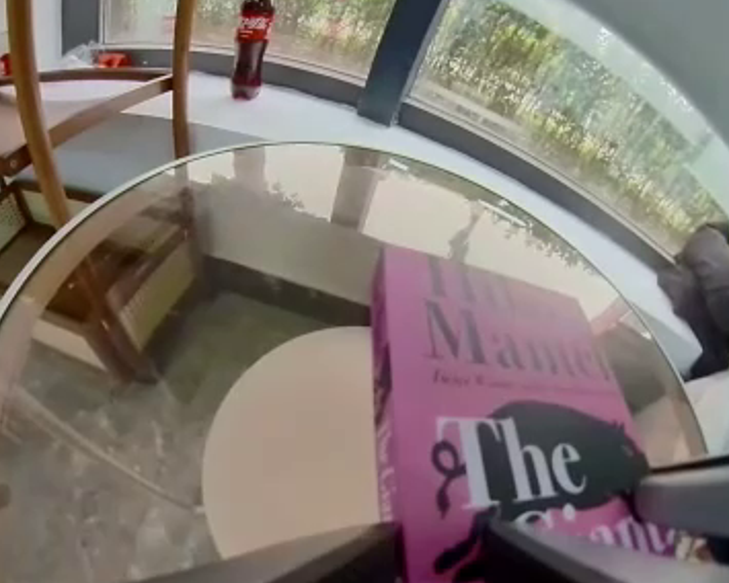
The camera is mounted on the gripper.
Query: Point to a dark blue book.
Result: Can't see any dark blue book.
